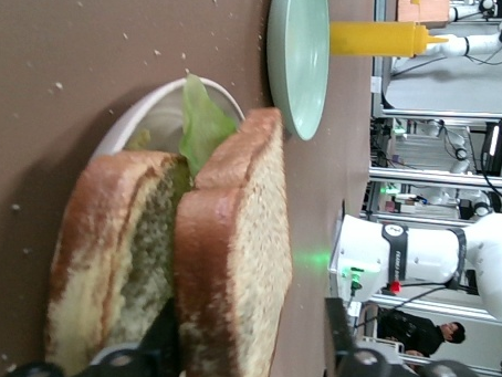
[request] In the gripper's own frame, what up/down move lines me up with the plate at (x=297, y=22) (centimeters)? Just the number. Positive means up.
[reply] 18.8
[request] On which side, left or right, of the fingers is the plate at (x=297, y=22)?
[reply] right
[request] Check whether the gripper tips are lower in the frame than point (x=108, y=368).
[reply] no
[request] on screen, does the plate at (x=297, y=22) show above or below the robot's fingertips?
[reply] above
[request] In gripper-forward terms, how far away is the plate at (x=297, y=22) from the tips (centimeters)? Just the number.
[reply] 34.6
